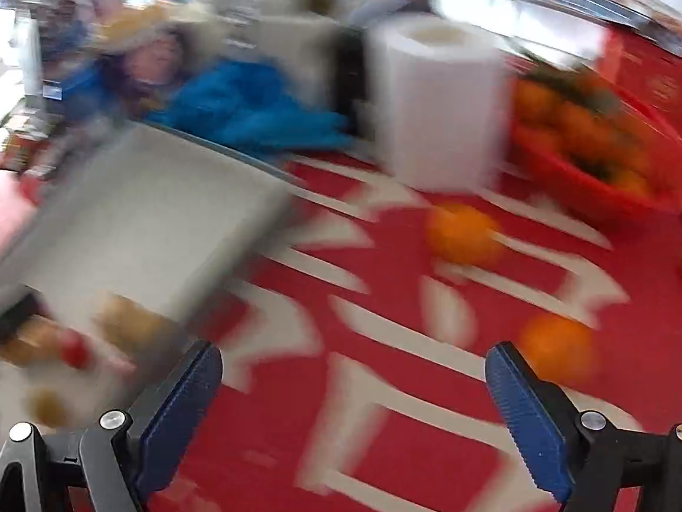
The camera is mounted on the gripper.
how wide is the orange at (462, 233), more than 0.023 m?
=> yep
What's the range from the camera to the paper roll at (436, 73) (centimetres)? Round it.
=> 18
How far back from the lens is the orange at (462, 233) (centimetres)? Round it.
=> 19
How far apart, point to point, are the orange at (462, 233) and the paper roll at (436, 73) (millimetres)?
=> 88
